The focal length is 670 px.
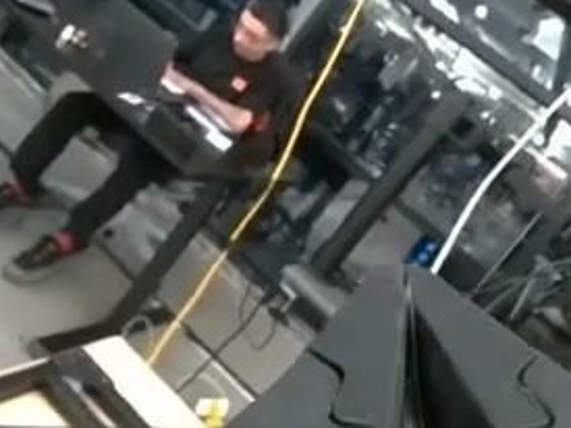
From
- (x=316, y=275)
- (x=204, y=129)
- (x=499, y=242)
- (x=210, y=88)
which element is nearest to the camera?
(x=316, y=275)

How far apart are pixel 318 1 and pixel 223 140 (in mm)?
1458

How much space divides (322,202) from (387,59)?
2.716 ft

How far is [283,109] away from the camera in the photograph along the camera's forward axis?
282.3 centimetres

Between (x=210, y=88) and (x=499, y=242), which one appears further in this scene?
(x=499, y=242)

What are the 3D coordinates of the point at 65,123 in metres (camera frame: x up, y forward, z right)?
(0.346, 2.603, -0.831)

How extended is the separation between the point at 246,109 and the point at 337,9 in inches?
42.62

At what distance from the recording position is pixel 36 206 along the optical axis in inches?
109.72

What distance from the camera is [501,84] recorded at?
3271 millimetres

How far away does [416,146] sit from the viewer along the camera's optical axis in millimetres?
1109

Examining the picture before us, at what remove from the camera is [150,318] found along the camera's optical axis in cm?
264.8

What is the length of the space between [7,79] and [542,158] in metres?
2.915

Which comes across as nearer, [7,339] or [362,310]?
[362,310]

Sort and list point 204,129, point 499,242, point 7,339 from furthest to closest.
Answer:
point 499,242, point 204,129, point 7,339

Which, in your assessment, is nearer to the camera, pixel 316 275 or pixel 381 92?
pixel 316 275

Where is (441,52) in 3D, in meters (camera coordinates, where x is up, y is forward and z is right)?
(0.822, 3.351, 0.799)

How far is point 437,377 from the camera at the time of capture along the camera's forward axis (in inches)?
3.12

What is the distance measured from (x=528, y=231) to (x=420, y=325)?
11.186ft

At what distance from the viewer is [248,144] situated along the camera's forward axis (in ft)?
8.498

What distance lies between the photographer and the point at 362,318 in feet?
0.277

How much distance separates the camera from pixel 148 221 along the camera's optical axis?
328.2 centimetres

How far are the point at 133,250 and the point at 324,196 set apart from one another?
108.4 centimetres

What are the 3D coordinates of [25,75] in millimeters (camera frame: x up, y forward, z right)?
(799, 3944, -1488)
